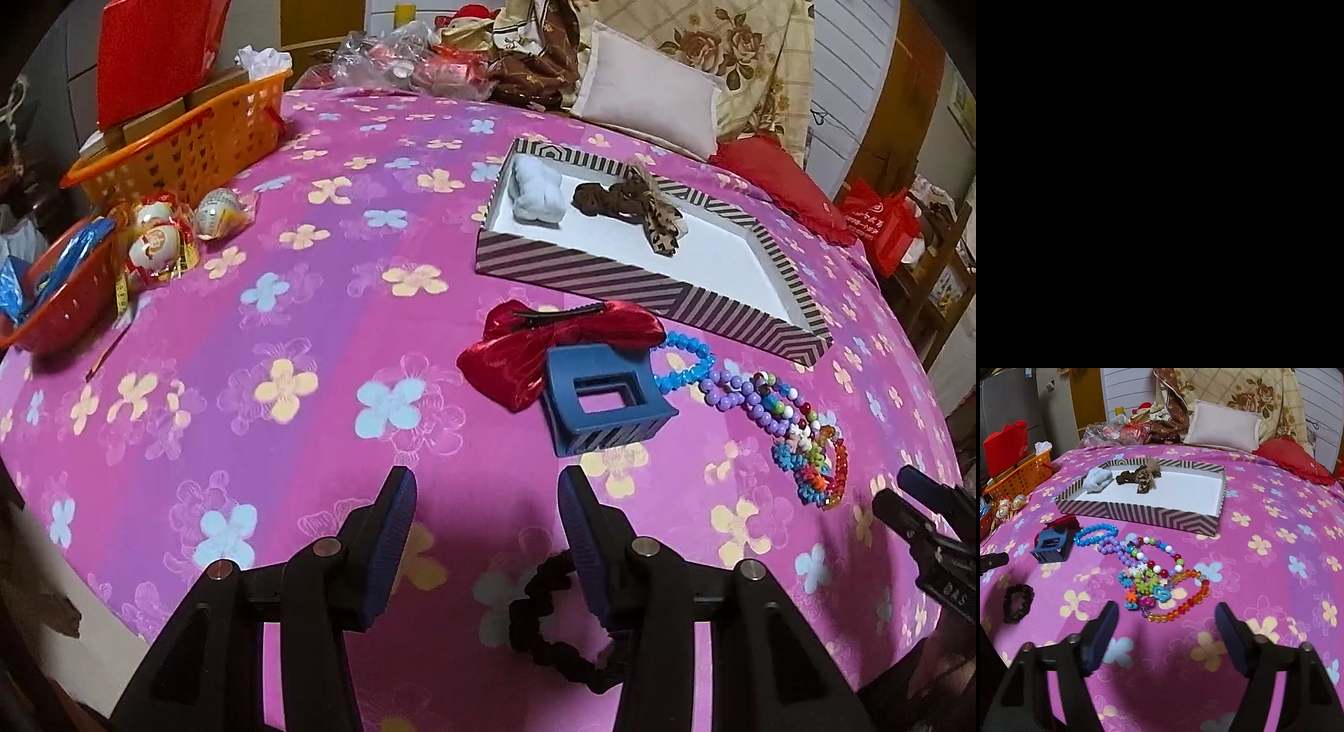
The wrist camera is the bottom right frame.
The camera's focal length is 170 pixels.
Q1. What distance is point (1113,667) from the camera at, in inches? Tell me briefly.
A1. Around 5.2 inches.

Q2. what's the real distance the striped tray at pixel (1145,514) to point (1113,667)
Report lengths in inches. Tell me briefly.
A2. Roughly 8.2 inches in a straight line.

Q3. I'm wondering how far point (1140,614) is from point (1271,543). Report lengths in inches. Tell me briefly.
A3. Straight line: 8.6 inches.

Q4. How distant is point (1180,464) from point (1278,434), in inches? Tell me briefly.
A4. Close to 32.6 inches.

